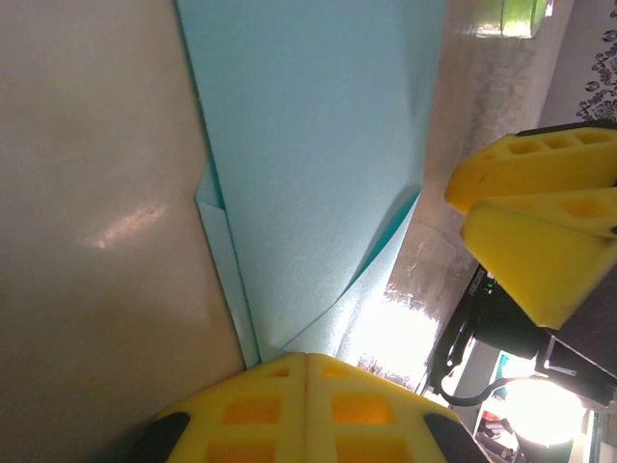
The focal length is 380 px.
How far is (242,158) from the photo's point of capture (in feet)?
0.204

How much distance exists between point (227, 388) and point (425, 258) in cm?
13.9

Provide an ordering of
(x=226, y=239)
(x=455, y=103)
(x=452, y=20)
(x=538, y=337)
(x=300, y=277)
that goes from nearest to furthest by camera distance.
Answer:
(x=226, y=239) < (x=300, y=277) < (x=452, y=20) < (x=455, y=103) < (x=538, y=337)

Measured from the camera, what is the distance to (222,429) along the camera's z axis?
0.060 meters

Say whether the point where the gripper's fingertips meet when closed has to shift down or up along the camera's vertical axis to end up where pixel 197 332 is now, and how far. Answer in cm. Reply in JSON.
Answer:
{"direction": "up", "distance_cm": 1.7}

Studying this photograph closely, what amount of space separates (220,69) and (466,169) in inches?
4.36

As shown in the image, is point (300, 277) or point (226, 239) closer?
point (226, 239)

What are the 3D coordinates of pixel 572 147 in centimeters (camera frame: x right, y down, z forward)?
(9.5, -3.1, 13.2)

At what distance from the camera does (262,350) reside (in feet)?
0.276

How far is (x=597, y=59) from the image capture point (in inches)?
18.47

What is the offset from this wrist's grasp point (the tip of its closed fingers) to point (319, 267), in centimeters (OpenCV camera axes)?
(0.4, -2.6, 0.2)

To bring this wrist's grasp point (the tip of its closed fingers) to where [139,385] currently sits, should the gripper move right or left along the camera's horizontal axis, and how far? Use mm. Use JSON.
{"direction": "left", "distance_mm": 26}

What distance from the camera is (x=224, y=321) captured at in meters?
0.071

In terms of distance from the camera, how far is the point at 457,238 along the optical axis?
0.247 meters

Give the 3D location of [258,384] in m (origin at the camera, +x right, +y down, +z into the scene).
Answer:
(-0.009, 0.030, 0.075)

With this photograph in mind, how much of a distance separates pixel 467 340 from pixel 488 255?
0.929 ft

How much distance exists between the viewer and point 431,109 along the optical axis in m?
0.131

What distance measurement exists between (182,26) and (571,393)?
399 mm

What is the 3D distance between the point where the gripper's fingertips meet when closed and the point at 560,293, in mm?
74

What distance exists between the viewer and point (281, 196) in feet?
0.243

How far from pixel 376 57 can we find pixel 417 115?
0.124ft

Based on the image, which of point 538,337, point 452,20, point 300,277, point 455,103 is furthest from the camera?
point 538,337

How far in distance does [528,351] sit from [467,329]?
0.188ft

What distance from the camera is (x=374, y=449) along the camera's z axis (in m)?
0.060

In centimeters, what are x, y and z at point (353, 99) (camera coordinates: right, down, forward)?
(1.2, -3.1, 8.6)

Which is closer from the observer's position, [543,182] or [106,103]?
[106,103]

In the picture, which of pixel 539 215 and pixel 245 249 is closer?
pixel 245 249
